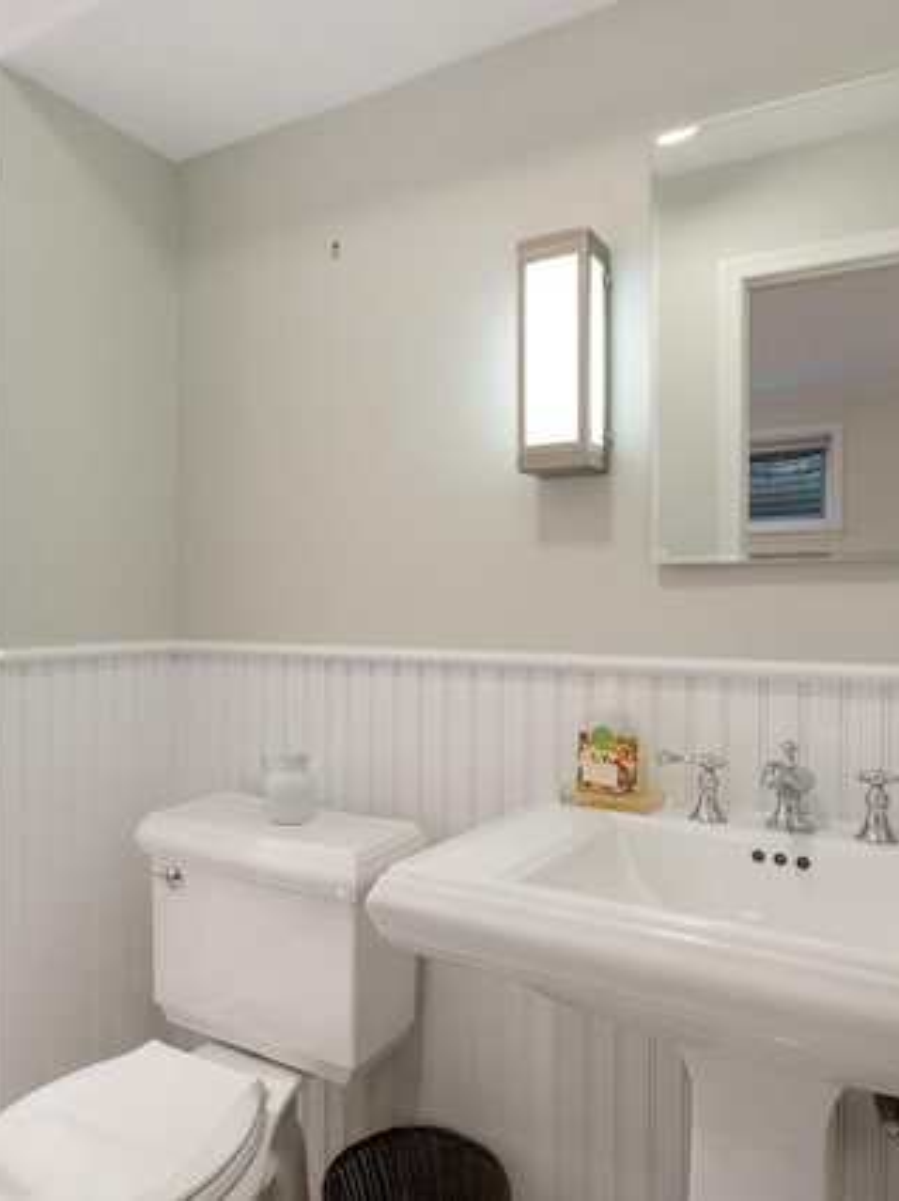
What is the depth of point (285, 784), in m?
1.69
